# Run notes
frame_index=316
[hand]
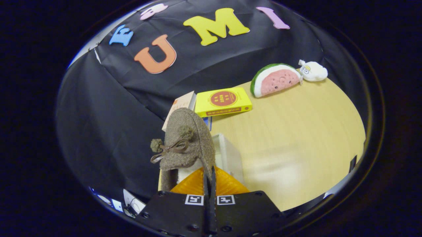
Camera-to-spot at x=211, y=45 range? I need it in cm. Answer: ~51.9 cm.
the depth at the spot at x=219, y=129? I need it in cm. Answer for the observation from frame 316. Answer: ~49.1 cm.
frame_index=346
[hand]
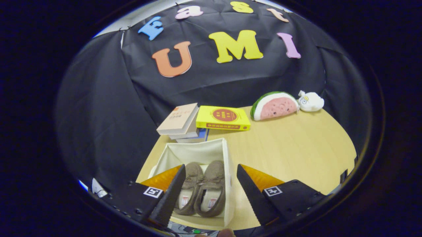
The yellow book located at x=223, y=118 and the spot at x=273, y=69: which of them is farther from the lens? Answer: The spot at x=273, y=69.
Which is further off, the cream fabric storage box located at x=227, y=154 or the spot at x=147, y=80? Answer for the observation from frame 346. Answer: The spot at x=147, y=80.
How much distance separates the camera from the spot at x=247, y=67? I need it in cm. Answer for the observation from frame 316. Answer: ~63.1 cm.
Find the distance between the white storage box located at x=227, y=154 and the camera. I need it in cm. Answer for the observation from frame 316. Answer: ~24.0 cm.
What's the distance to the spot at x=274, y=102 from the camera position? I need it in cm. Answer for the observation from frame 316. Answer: ~43.7 cm.
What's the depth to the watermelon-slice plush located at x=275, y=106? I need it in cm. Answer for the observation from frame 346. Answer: ~48.6 cm.
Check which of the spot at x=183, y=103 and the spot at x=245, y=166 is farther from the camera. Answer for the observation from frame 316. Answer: The spot at x=183, y=103.
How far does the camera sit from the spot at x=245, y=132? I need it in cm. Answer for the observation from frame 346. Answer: ~49.1 cm.
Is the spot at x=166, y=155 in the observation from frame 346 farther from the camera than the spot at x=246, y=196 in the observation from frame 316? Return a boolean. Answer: True
